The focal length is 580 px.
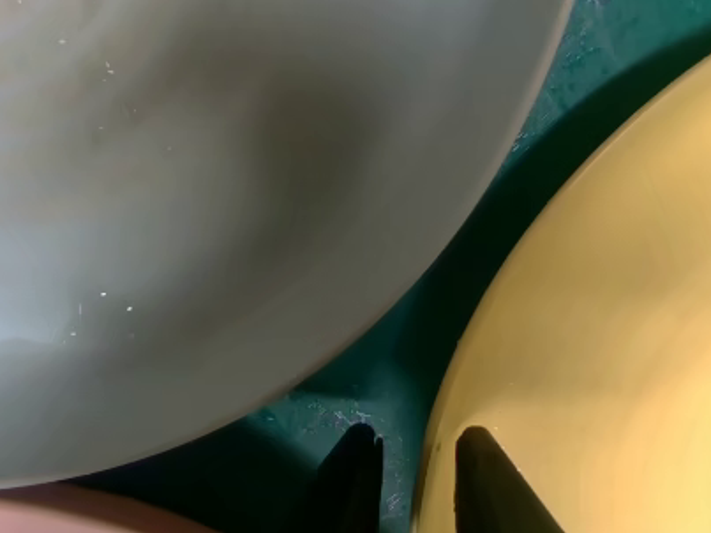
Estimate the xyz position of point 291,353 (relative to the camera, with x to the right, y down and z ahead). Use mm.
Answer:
(-9, 13, 90)

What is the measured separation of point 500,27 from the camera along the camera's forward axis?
0.280 ft

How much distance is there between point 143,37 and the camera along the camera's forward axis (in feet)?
0.296

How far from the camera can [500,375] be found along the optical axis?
101mm

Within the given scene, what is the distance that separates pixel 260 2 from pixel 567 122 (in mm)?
53

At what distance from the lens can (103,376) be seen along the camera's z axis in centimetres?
10.2

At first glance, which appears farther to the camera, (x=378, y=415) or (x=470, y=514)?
(x=378, y=415)

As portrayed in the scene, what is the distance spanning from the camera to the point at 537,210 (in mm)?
97

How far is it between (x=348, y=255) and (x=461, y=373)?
0.096ft

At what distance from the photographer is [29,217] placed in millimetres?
100

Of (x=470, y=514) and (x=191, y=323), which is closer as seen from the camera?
(x=470, y=514)

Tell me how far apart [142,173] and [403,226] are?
4.3cm

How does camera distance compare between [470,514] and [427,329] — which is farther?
[427,329]

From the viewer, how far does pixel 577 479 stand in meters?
0.109

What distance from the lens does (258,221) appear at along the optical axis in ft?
0.323

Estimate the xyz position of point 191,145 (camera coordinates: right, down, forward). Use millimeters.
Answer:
(-26, -20, 95)

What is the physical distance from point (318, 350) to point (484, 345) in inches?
1.20

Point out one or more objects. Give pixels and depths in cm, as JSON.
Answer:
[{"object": "pale blue plate", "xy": [172, 165], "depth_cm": 9.6}]
